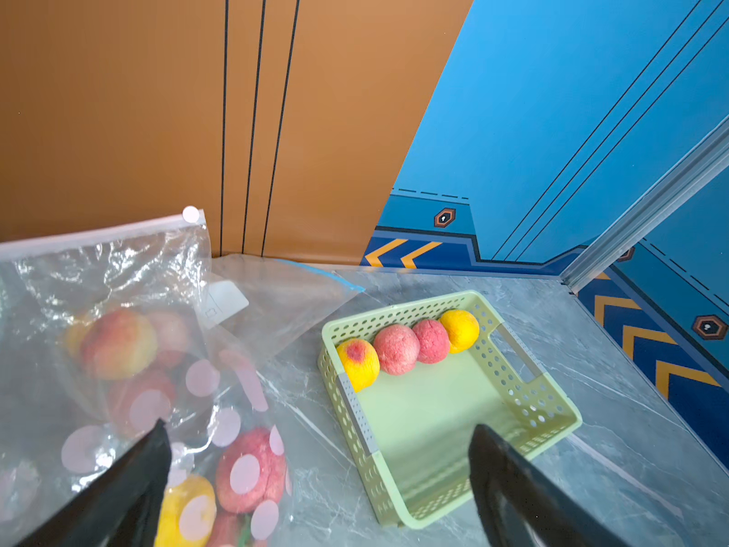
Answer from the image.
Say whether the green basket located at column 409, row 420 is left of the gripper.
(A) Yes
(B) No
Answer: B
Camera-to-green basket located at column 409, row 420 range?
(A) 41.3 cm
(B) 21.6 cm
Answer: A
